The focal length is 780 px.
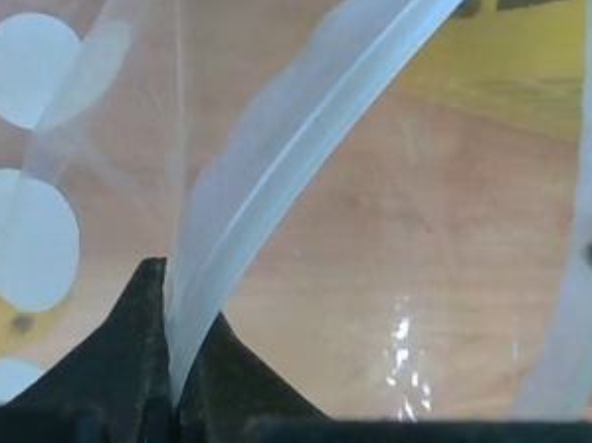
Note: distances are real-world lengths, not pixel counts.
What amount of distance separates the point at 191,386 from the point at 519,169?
1.331 feet

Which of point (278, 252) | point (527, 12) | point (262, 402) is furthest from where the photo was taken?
point (278, 252)

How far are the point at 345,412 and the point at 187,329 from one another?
322mm

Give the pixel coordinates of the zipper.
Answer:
(381, 10)

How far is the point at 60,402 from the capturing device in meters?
0.081

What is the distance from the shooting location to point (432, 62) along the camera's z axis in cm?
33.8

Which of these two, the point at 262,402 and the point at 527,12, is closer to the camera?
the point at 262,402

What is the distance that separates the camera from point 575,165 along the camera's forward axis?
19.15 inches

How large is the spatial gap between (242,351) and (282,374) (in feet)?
0.975

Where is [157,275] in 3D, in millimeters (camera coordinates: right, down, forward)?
(-25, 10, 138)

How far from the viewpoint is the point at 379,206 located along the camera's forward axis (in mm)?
419

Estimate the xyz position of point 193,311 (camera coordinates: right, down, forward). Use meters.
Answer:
(-0.015, 0.013, 0.111)

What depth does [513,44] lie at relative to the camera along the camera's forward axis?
292mm

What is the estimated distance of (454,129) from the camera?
0.442 metres

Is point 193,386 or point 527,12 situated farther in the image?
point 527,12

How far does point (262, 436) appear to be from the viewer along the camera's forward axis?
1.47 inches

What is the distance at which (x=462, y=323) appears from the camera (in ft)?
1.485

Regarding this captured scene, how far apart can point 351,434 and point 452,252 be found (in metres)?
0.419
